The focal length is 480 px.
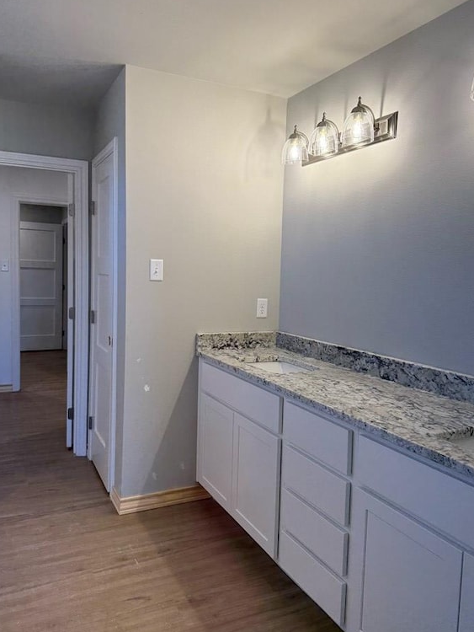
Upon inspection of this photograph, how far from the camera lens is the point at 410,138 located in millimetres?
2007

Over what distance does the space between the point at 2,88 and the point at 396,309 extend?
261cm

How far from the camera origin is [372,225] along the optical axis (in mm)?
2228

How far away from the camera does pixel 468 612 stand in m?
1.15

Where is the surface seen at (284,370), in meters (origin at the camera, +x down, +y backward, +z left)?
(0.29, -2.57, -0.26)

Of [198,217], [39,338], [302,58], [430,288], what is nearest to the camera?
[430,288]

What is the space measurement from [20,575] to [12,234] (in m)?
3.94

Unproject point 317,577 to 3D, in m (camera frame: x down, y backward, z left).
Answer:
(0.92, -1.72, -0.28)

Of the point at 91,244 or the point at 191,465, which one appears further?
the point at 91,244

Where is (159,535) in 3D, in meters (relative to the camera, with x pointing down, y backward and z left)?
(1.11, -2.46, 0.39)

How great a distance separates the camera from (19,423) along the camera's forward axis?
13.7ft

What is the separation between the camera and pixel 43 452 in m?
3.54

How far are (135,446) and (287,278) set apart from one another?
4.26ft

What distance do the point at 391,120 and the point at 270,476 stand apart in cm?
161

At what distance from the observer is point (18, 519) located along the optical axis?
2576mm

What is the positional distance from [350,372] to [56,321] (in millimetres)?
6641

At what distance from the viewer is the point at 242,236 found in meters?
2.85

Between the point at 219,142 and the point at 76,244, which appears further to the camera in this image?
the point at 76,244

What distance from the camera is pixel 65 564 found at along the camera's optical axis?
2.20 meters

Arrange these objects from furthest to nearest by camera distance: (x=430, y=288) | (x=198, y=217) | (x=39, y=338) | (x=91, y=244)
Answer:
(x=39, y=338)
(x=91, y=244)
(x=198, y=217)
(x=430, y=288)

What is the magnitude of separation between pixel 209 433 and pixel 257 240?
1.15 metres

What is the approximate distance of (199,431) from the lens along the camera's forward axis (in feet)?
9.05

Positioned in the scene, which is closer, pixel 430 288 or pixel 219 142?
pixel 430 288
